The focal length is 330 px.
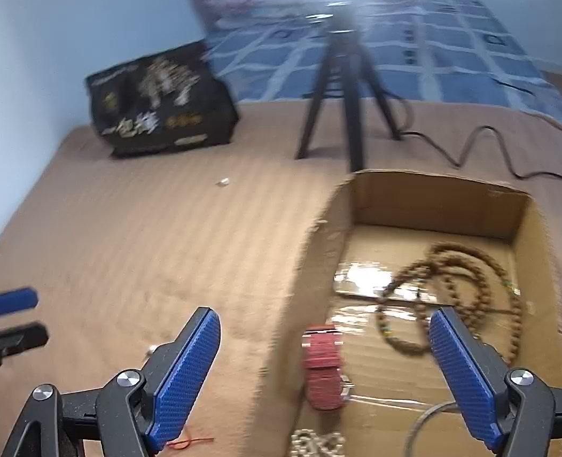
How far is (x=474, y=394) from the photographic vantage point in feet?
0.211

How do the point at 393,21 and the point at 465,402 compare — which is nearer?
the point at 465,402

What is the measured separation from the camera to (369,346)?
0.226 meters

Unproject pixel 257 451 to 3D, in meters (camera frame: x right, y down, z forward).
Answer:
(-0.017, 0.126, 0.156)

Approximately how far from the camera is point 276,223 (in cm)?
33.5

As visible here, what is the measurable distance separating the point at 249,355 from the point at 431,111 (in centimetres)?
38.2

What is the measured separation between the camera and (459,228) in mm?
259

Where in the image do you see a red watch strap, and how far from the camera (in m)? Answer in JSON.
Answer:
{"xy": [324, 366], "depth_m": 0.170}

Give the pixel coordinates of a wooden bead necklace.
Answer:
[466,280]

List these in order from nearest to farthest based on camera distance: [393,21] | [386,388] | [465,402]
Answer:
1. [465,402]
2. [386,388]
3. [393,21]

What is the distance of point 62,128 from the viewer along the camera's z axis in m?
0.606

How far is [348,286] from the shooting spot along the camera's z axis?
0.851 feet

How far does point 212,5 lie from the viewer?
0.889 metres

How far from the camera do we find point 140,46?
76.8 centimetres

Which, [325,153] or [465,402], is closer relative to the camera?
[465,402]

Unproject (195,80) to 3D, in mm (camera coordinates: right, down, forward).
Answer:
(-119, -193, 395)

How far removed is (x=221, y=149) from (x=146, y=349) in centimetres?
28.3

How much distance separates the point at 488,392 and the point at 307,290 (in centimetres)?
16.8

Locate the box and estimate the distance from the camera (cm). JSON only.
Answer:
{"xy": [439, 190], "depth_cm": 24.5}

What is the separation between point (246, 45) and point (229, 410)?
2.800 ft
